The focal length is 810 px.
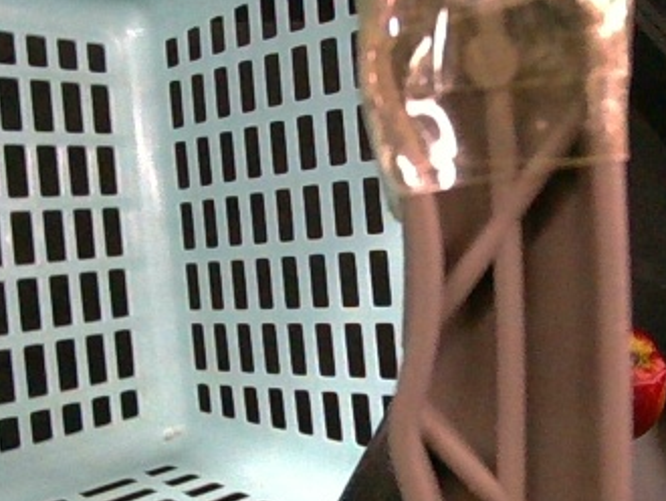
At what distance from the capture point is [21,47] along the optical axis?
311 millimetres

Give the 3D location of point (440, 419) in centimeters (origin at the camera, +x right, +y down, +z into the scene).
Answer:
(0.9, 1.4, 6.5)

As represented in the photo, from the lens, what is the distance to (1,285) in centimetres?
30.9

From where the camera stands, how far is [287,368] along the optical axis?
0.300 m

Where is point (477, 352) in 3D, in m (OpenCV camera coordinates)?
(0.012, 0.008, 0.067)

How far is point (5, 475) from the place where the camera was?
0.301m

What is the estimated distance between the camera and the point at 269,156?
291 millimetres

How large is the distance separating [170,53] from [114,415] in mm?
147

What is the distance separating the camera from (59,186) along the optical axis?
1.053 feet

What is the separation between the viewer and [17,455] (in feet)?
1.001

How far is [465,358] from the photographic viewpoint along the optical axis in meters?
0.067

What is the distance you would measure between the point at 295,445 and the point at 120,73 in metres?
0.165

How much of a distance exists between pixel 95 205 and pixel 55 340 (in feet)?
0.183

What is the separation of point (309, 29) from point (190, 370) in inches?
6.00

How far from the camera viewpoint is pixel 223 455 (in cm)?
32.2

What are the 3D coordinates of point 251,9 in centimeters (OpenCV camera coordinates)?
(-2.8, -8.5, 28.5)

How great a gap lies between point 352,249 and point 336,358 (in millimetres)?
41

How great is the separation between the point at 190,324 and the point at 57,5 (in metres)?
0.136
